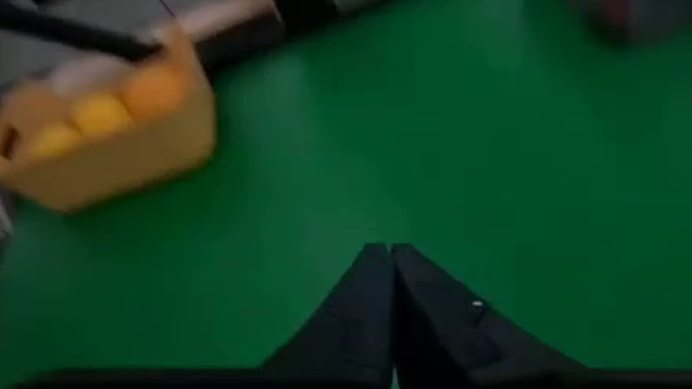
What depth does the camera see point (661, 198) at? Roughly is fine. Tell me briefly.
The range from the camera to point (661, 198) is 13in.

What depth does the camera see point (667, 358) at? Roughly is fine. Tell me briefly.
The range from the camera to point (667, 358) is 11in.

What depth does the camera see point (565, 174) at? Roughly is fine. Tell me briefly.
The range from the camera to point (565, 174) is 14in.

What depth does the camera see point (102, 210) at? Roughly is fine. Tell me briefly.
The range from the camera to point (102, 210) is 19in.

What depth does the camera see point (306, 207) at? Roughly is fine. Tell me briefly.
The range from the camera to point (306, 207) is 16in.

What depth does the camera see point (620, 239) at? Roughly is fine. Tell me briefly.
The range from the camera to point (620, 239) is 13in.

